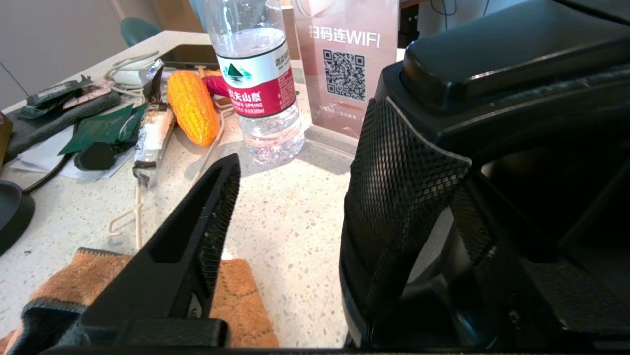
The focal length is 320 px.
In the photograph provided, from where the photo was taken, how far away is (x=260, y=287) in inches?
9.32

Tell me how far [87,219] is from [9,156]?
0.667 ft

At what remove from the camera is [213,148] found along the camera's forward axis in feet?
1.202

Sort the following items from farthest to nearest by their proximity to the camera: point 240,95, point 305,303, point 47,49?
point 47,49 > point 240,95 > point 305,303

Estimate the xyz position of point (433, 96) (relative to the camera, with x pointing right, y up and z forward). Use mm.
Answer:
(32, 23, 85)

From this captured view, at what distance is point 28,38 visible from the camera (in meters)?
1.311

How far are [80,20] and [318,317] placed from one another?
1.909 meters

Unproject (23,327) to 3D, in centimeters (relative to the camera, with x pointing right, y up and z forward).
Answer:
(-16.2, -8.1, 17.6)

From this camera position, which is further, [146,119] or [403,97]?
[146,119]

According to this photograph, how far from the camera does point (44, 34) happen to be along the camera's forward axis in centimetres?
135.8

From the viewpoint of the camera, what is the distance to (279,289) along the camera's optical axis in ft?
0.768

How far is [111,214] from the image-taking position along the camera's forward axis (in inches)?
12.41

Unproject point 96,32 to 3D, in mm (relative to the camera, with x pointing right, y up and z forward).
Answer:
(-1098, 751, 1588)

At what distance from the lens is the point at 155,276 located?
3.34 inches

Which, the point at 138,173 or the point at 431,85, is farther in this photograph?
the point at 138,173

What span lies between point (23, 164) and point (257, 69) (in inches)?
13.71

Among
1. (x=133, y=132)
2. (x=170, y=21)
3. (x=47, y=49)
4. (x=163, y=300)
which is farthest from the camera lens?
(x=170, y=21)

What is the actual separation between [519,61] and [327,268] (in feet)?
0.635

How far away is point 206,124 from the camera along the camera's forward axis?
362mm

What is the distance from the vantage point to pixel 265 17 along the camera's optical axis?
9.88 inches

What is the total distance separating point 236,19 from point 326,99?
0.389 ft

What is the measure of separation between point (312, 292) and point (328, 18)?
22.0 cm

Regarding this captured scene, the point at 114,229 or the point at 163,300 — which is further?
the point at 114,229
